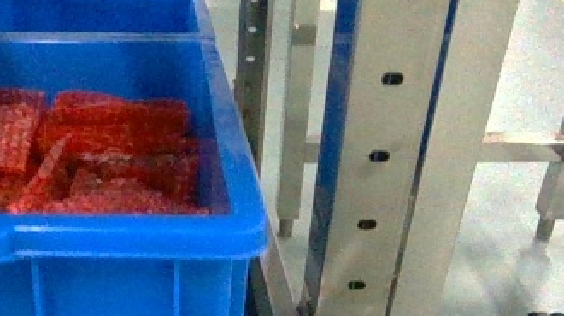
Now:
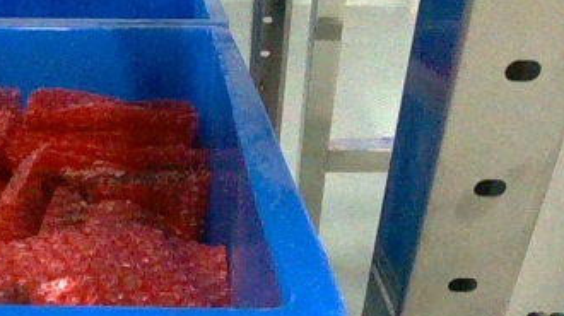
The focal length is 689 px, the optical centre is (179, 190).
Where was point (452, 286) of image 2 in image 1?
[360, 225]
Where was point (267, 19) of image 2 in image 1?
[251, 29]
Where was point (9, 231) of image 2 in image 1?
[46, 197]
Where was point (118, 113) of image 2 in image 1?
[126, 110]
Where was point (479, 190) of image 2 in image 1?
[372, 158]
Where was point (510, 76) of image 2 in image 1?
[384, 82]
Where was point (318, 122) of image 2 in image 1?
[297, 119]
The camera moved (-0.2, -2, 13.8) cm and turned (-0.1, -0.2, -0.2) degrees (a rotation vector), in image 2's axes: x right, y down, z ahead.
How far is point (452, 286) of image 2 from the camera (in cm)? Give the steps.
Same point in image 1: (360, 225)
Lens distortion: small
Corrected for the turn = (360, 225) rotated by (0.1, 0.2, 0.2) degrees = (362, 224)
Disparity in x = 362 - 452 = -90 px
Pixels from centre = 362 - 179 = 183 px
Depth = (focal length * move right - pixels from centre * move ahead) / disparity = (689 * (-0.2) - 183 * 13.8) / (-90) = (-137.8 - 2525.4) / (-90) = -2663.2 / (-90) = 29.6 cm
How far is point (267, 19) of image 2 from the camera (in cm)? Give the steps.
Same point in image 1: (251, 29)
Lens distortion: small
Corrected for the turn = (251, 29) rotated by (0.1, 0.2, 0.2) degrees = (254, 28)
Disparity in x = 254 - 267 = -13 px
Pixels from centre = 254 - 179 = 75 px
Depth = (focal length * move right - pixels from centre * move ahead) / disparity = (689 * (-0.2) - 75 * 13.8) / (-13) = (-137.8 - 1035) / (-13) = -1172.8 / (-13) = 90.2 cm
